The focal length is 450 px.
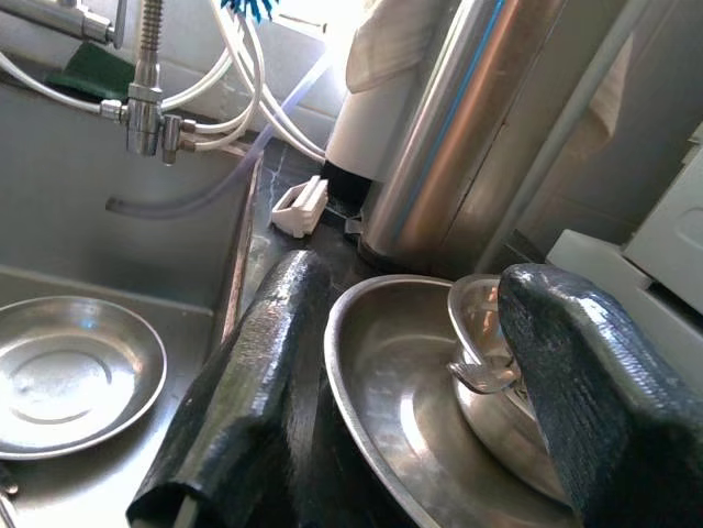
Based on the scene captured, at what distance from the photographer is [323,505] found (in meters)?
0.15

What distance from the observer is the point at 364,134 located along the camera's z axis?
421 millimetres

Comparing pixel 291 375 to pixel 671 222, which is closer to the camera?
pixel 291 375

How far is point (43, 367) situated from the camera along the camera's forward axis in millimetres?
431

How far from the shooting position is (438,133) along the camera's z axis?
313mm

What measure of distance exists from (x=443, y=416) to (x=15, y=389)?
403mm

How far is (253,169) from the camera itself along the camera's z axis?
1.502 ft

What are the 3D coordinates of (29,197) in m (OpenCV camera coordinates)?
(-0.360, -0.070, 0.480)

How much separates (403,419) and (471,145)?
19.7cm

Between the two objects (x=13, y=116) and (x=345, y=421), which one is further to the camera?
(x=13, y=116)

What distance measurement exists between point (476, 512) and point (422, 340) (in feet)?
0.33

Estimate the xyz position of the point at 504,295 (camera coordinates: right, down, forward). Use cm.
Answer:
(3.3, 0.7, 9.5)

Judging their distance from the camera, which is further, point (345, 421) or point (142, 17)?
point (142, 17)

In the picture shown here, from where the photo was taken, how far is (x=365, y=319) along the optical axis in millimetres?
240

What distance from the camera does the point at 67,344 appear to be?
45.8cm

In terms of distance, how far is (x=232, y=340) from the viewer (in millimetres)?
65

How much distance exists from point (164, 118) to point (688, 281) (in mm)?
500
